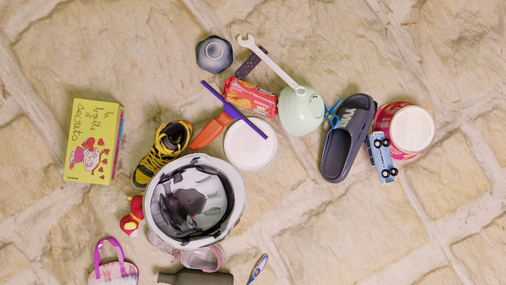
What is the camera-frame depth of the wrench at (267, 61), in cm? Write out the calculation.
Edge pixels: (239, 34), (306, 93)
Physical span across the line of sight ≈ 24.4 cm
Apparent span = √((306 − 239)² + (93 − 34)²) = 89 px
Focal length ≈ 360 px
Depth = focal length × physical span / apparent span = 360 × 24.4 / 89 = 98.7 cm
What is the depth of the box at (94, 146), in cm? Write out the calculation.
Edge pixels: (99, 100), (88, 183)
Physical span across the line of sight ≈ 22.4 cm
Apparent span = √((99 − 88)² + (183 − 100)²) = 84 px
Depth = focal length × physical span / apparent span = 360 × 22.4 / 84 = 96.0 cm
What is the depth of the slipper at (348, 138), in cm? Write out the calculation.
Edge pixels: (364, 94), (328, 182)
Physical span across the line of sight ≈ 26.6 cm
Apparent span = √((364 − 328)² + (182 − 94)²) = 95 px
Depth = focal length × physical span / apparent span = 360 × 26.6 / 95 = 100.8 cm
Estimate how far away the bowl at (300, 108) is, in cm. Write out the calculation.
Edge pixels: (300, 85), (300, 136)
Physical span across the line of sight ≈ 14.1 cm
Apparent span = 136 − 85 = 51 px
Depth = focal length × physical span / apparent span = 360 × 14.1 / 51 = 99.5 cm
